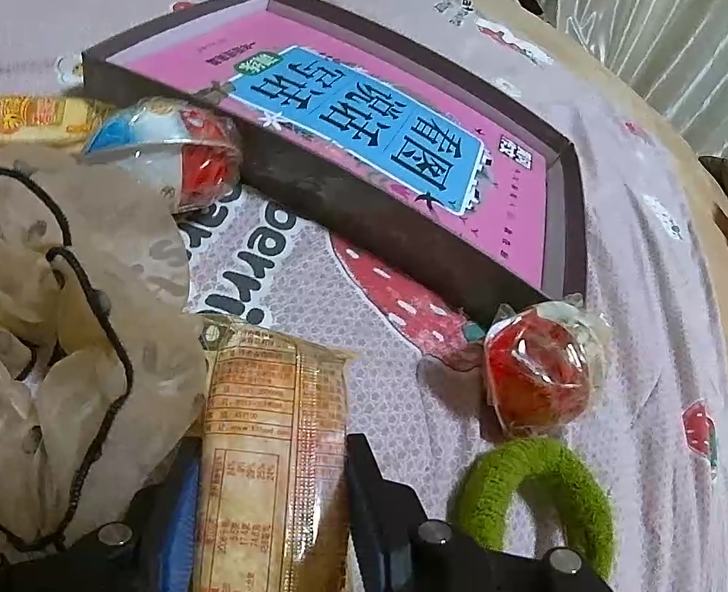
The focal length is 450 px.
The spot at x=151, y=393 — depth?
approx. 8.4 centimeters
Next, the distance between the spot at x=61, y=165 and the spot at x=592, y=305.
approx. 28.4 centimeters
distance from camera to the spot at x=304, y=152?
approx. 19.4 centimeters
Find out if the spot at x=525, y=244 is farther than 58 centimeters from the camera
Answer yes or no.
no
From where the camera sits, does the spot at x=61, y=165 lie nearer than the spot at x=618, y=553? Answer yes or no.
yes
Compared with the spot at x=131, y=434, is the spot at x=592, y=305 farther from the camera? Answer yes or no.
yes
